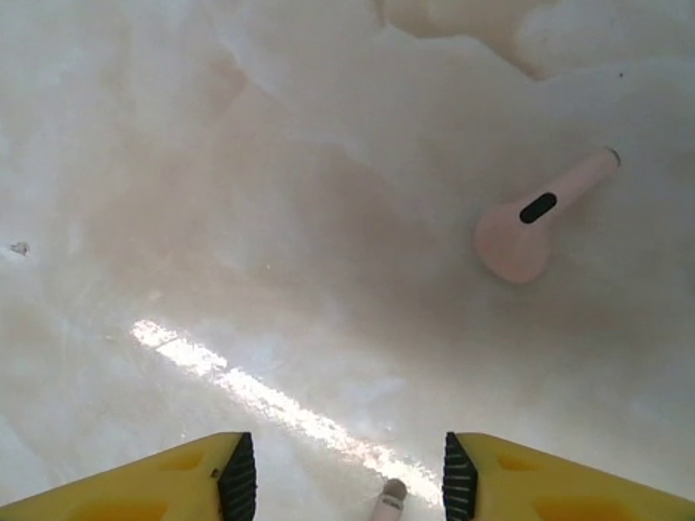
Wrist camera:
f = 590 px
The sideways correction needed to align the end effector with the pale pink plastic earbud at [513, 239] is three centimetres to the right.
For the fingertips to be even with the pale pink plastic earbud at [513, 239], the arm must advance four centimetres.
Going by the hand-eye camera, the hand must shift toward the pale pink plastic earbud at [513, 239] up.
